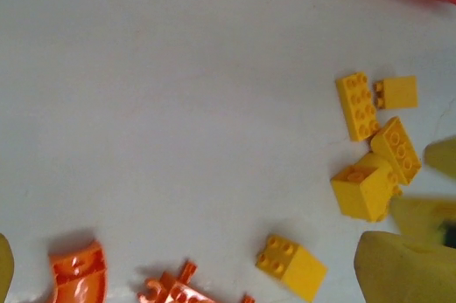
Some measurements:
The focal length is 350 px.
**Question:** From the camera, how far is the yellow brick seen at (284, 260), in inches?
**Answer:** 10.3 in

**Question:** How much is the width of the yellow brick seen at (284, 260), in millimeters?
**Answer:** 31 mm

